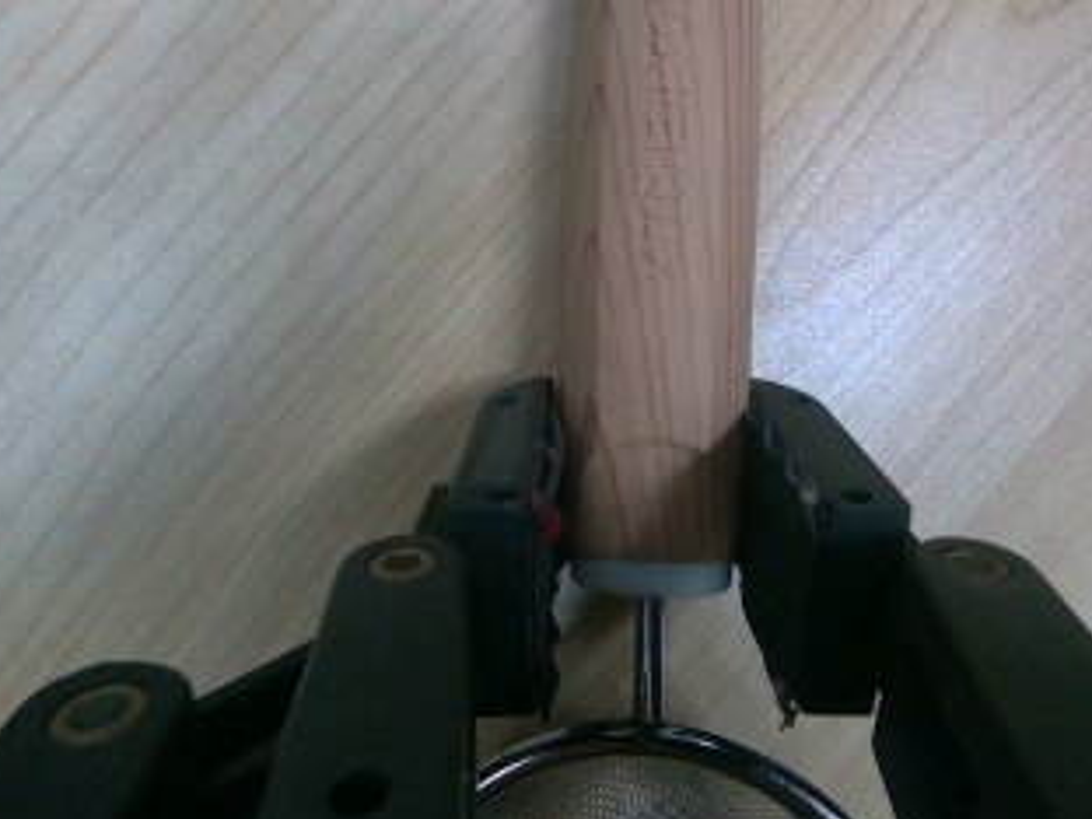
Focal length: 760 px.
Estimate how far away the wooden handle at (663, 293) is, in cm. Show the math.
True size ≈ 2.0 cm
Edges: (570, 291), (749, 296)
Size in the image = √((749 - 570)² + (296 - 291)²) = 179 px
Distance = focal length · true size / size in the image = 760 · 2.0 / 179 = 8.5 cm
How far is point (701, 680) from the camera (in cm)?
11.5
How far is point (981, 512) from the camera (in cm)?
11.9
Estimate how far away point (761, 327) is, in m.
0.113
